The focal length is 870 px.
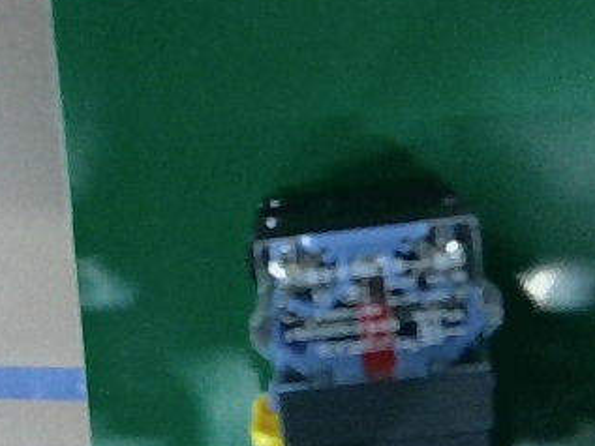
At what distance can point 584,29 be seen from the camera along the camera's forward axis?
138mm

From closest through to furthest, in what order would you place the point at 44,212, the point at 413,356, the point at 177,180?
1. the point at 413,356
2. the point at 177,180
3. the point at 44,212

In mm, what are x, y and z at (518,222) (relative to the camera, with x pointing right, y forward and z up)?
(38, 147, 0)

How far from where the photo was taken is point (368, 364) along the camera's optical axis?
13.0cm

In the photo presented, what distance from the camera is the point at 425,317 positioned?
130mm

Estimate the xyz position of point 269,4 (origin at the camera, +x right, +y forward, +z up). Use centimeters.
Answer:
(-0.5, 14.1, 3.6)

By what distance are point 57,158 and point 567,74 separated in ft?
0.460

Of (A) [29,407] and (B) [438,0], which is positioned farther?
(A) [29,407]

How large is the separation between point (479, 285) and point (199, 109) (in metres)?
0.055

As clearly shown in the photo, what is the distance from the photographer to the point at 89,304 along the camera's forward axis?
0.158 metres

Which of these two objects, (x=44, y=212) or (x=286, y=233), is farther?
(x=44, y=212)

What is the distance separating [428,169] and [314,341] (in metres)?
0.037

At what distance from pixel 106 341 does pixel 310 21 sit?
0.069 meters

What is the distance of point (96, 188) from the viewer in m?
0.152

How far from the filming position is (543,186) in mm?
145

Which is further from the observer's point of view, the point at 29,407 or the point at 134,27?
the point at 29,407

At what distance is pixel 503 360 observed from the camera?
154mm

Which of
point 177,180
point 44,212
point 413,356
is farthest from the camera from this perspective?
point 44,212

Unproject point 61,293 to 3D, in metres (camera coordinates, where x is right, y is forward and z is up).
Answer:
(-0.065, 0.239, -0.019)

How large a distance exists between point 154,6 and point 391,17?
0.039 meters

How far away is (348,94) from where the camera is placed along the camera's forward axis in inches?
5.67

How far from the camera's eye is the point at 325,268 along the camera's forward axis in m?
0.130
